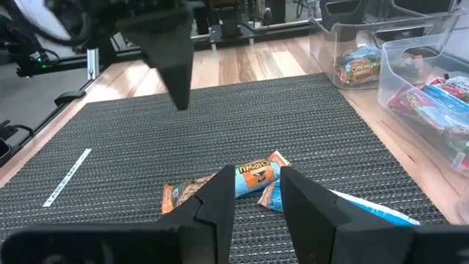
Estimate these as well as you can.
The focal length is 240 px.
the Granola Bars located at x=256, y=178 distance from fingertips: 137 millimeters
